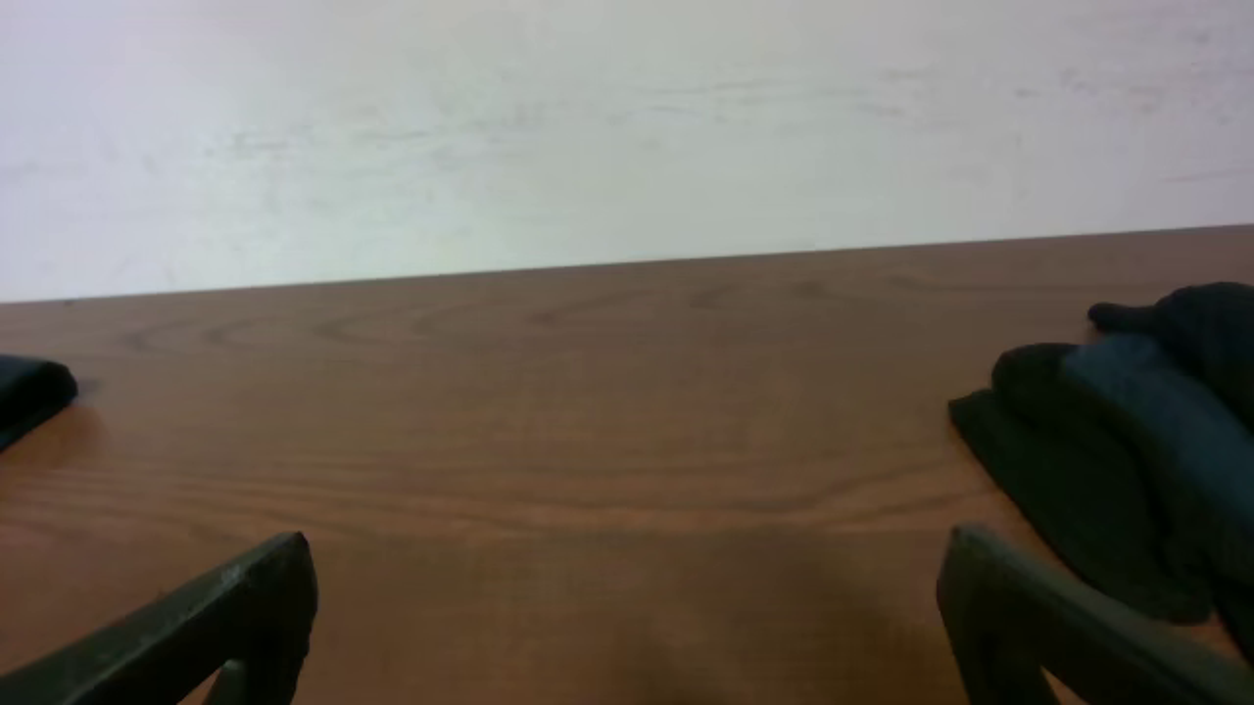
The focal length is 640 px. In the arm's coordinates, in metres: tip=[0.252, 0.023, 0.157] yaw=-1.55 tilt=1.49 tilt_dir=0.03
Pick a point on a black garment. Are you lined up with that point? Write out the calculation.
Black garment: pixel (1200, 322)
Where the gripper would land if it went straight down: below the image
Error right in the image ~ 0.304 m
Error up in the image ~ 0.249 m
Image right, in the arm's axes = (cos(yaw), sin(yaw)) = (cos(-1.55), sin(-1.55)) = (0.021, -1.000)
Image up, in the arm's axes = (-sin(yaw), cos(yaw)) = (1.000, 0.021)
Move = error right * image right + error up * image up = 0.304 * (0.021, -1.000) + 0.249 * (1.000, 0.021) = (0.255, -0.299) m
New position = tip + move = (0.252, 0.023) + (0.255, -0.299) = (0.507, -0.276) m
Distance to move = sqrt(0.255**2 + (-0.299)**2) = 0.393 m
Lined up (within 0.02 m)? 0.393 >= 0.02, so no
